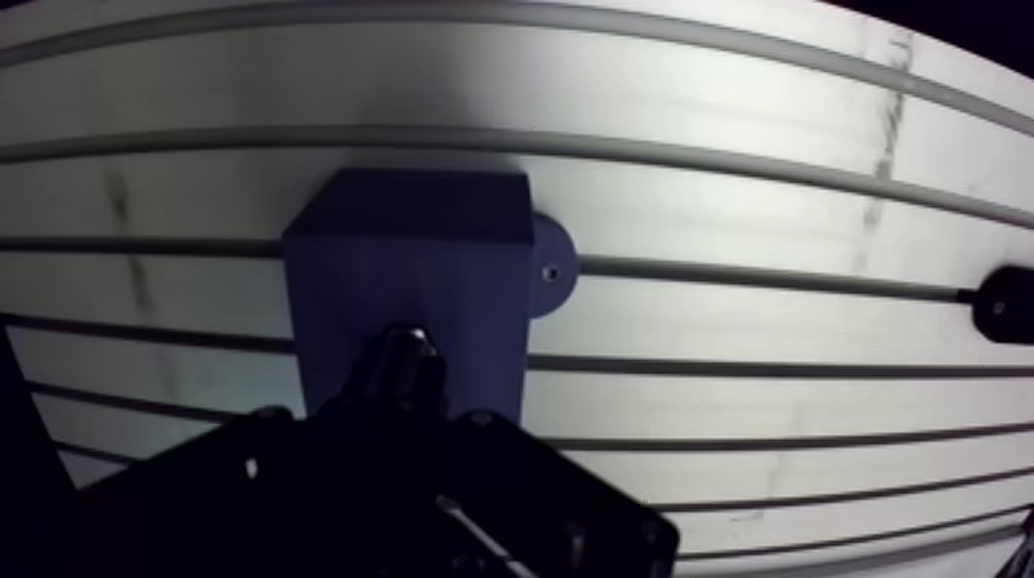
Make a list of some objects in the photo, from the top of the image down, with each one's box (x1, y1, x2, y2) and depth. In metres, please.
black plastic part: [282, 169, 535, 420], 0.166 m
black plastic part: [972, 266, 1034, 344], 0.239 m

